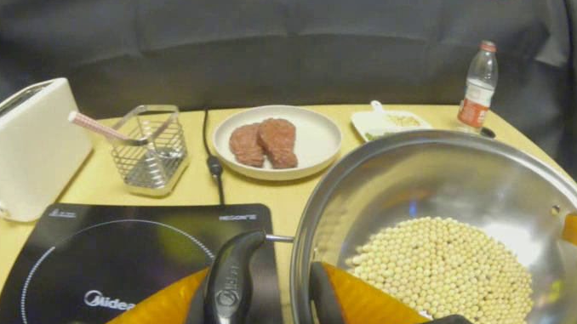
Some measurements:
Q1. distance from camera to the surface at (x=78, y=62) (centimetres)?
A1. Around 22.1 centimetres.

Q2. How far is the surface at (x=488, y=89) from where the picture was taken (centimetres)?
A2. Somewhere near 22.2 centimetres.

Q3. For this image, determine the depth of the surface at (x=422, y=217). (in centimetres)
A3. Estimated at 14.8 centimetres.

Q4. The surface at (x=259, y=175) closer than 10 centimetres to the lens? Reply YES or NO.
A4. NO

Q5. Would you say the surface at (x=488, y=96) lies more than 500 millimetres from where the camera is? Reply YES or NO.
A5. NO

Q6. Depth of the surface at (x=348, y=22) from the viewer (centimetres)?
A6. Approximately 25.7 centimetres.

